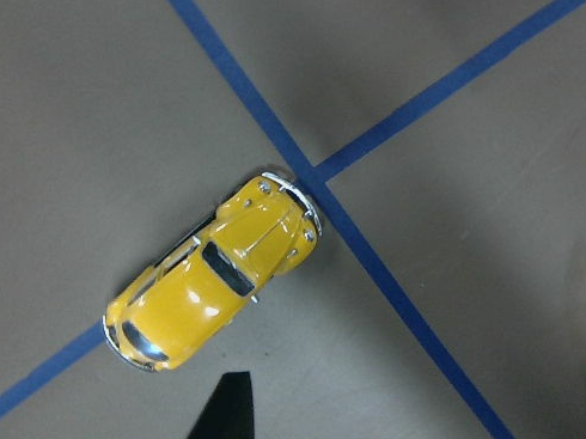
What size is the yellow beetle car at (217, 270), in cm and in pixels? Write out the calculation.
True span ~ 12.2 cm
Endpoints: (119, 355), (305, 195)
Span in the image = sqrt((305 - 119)**2 + (355 - 195)**2) = 245 px
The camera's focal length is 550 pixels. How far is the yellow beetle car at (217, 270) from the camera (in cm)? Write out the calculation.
Depth = focal length * true span / span in the image = 550 * 12.2 / 245 = 27.4 cm
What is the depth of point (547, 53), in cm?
29.2
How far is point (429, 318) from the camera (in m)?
0.314
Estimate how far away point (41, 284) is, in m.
0.291
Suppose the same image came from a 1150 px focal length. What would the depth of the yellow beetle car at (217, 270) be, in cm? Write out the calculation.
Depth = focal length * true span / span in the image = 1150 * 12.2 / 245 = 57.3 cm
